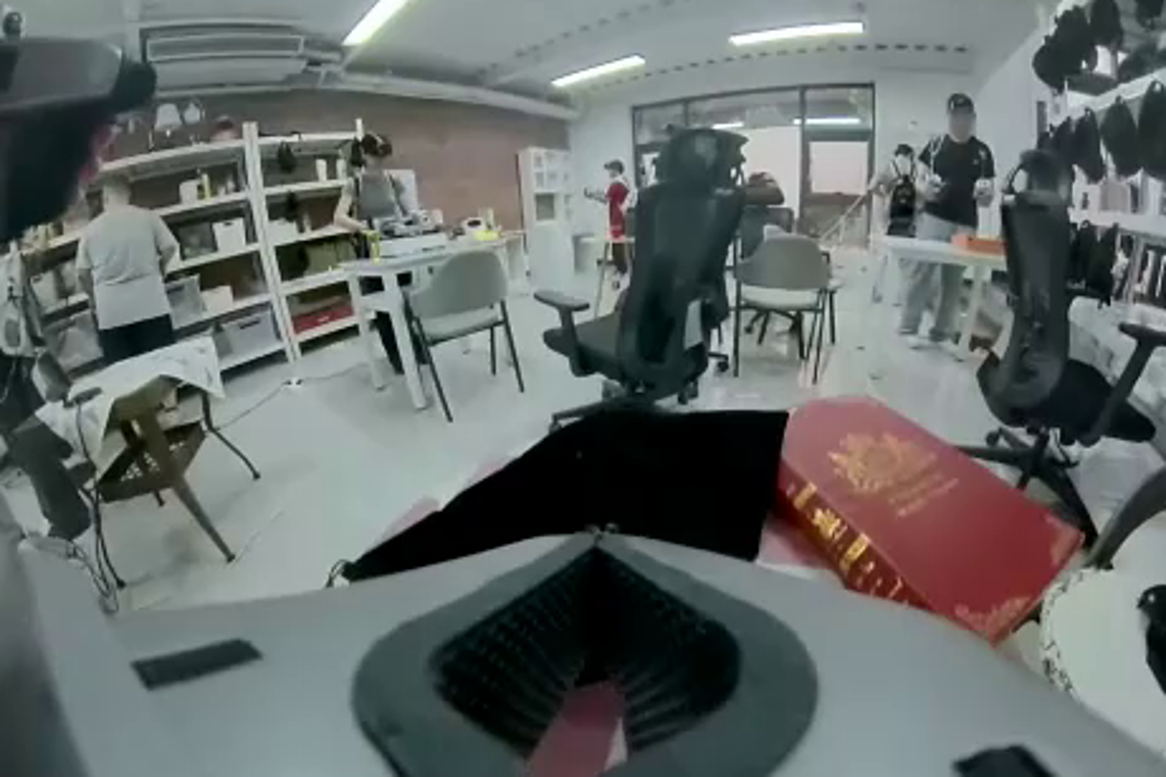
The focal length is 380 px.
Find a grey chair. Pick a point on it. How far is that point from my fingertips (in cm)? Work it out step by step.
Where the fingertips would meet: pixel (577, 530), depth ≈ 10.7 cm
Grey chair: pixel (461, 302), depth ≈ 165.6 cm
Forward = object depth − fingertip depth = 165.6 − 10.7 = 154.9 cm
Right of the fingertips ≈ -62.2 cm
Down from the fingertips ≈ -27.4 cm
Straight-line distance = √(forward² + right² + down²) = √(154.9² + (-62.2)² + (-27.4)²) = 169.2 cm
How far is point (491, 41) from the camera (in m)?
3.385
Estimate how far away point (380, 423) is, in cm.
181.9
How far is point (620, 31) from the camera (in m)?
3.181
